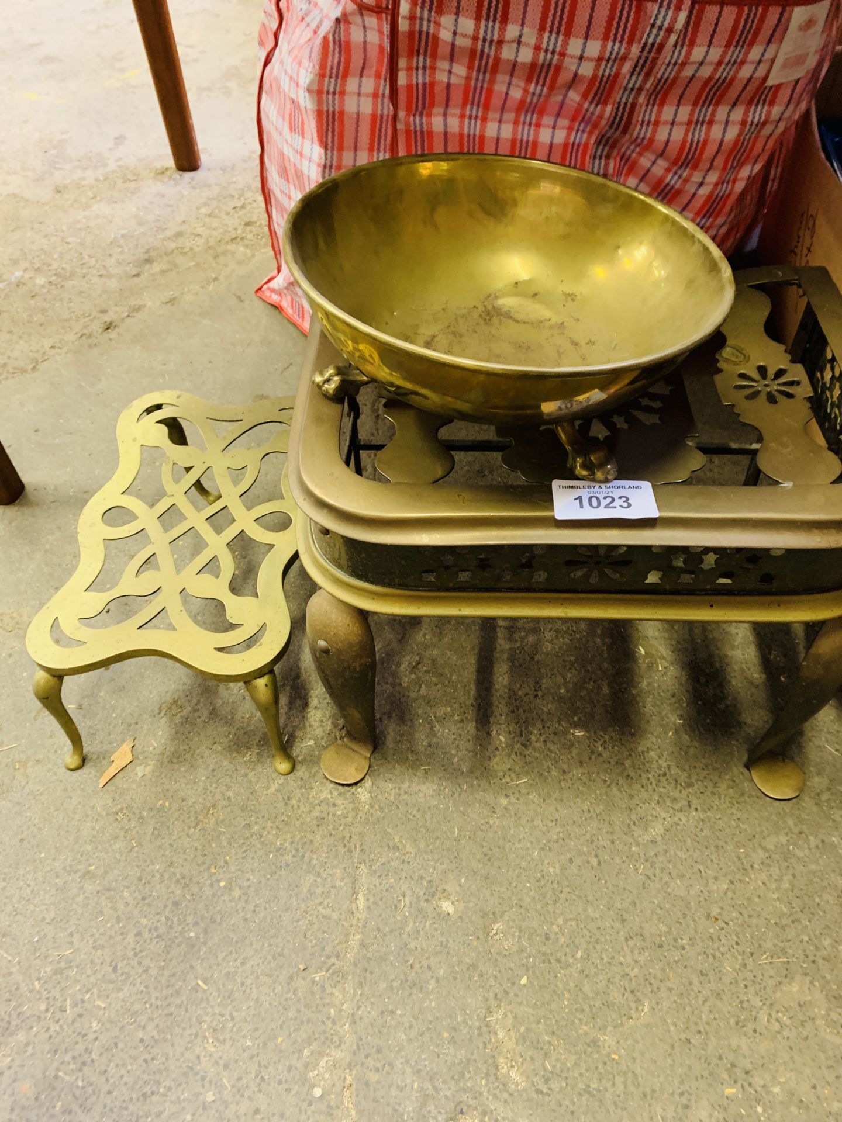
Check the length of the footed brass bowl @ (503, 283). (Unit: inches) Leave out the unit.

9.7

Let me know whether the brass trivet @ (171, 570) exceeds 10in in width.

No.

What's the depth of the brass trivet @ (171, 570) in this frame? (Unit: inches) Leave out the unit.

24.9

What's the spatial distance between the footed brass bowl @ (503, 283) and the brass trivet @ (171, 570)? (Unit: inches) Leave out the unit.

11.2

The footed brass bowl @ (503, 283) is how far from the camera? (Unit: inches) Leave out the unit.

21.6

